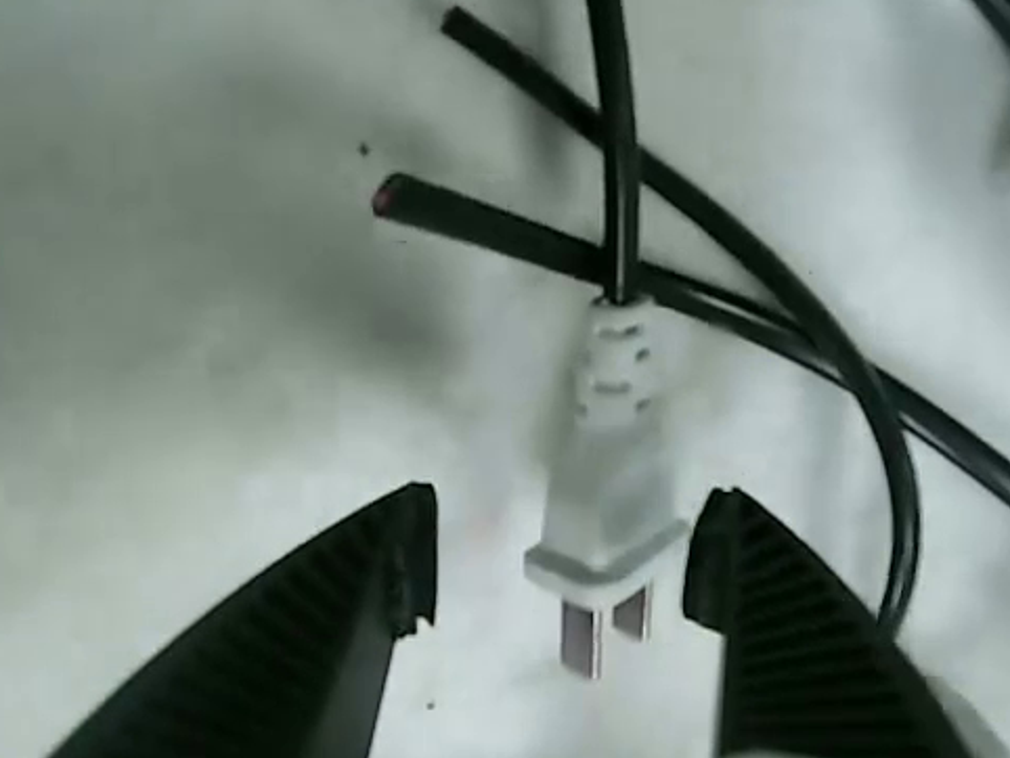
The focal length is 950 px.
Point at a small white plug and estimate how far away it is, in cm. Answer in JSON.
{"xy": [610, 520], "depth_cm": 14.4}
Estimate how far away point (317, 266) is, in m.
0.146
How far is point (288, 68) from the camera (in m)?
0.136
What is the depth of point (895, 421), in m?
0.152
